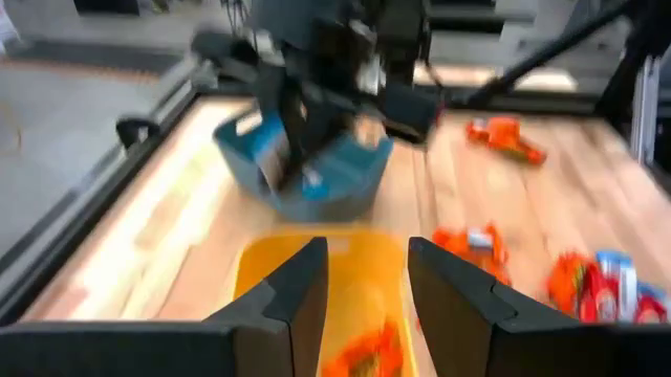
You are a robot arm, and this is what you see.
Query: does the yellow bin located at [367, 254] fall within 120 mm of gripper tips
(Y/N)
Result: N
